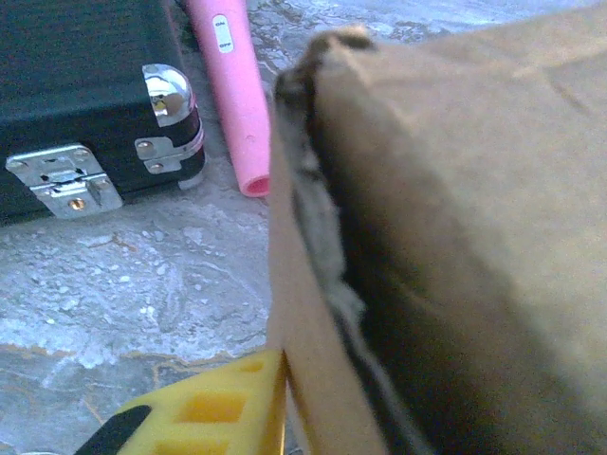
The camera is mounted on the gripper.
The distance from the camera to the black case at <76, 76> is 12.5 cm.
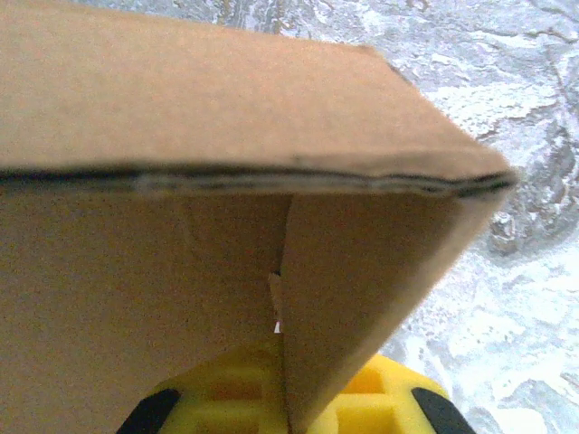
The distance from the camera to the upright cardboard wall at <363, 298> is 4.9 cm.
